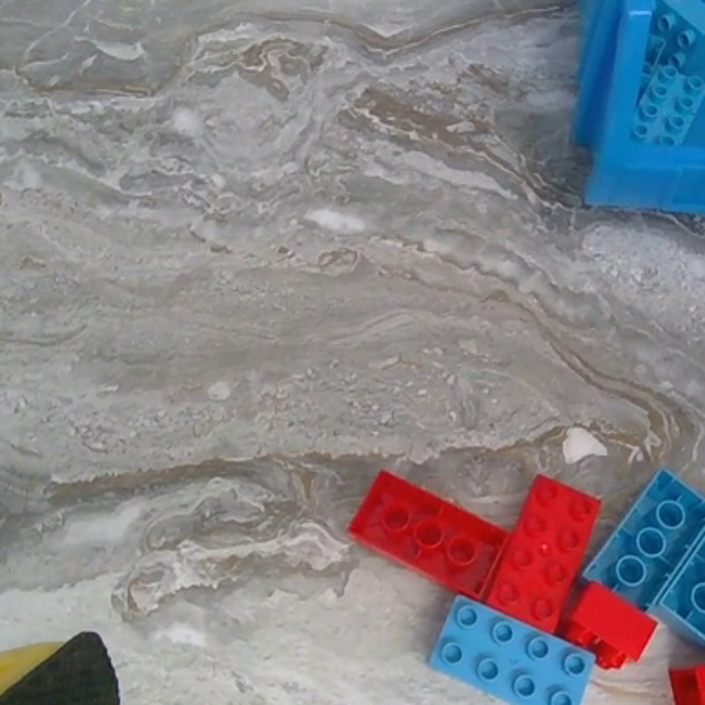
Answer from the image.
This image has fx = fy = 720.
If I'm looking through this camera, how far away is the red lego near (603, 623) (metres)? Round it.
About 0.29 m.
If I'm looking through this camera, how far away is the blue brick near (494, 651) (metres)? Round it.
About 0.30 m.
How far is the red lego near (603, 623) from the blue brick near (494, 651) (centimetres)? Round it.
They're about 5 cm apart.
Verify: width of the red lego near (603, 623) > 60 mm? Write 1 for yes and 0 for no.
0
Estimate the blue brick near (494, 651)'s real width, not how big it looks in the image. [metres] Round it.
It measures about 0.03 m.
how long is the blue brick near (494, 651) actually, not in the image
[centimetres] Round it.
About 6 cm.
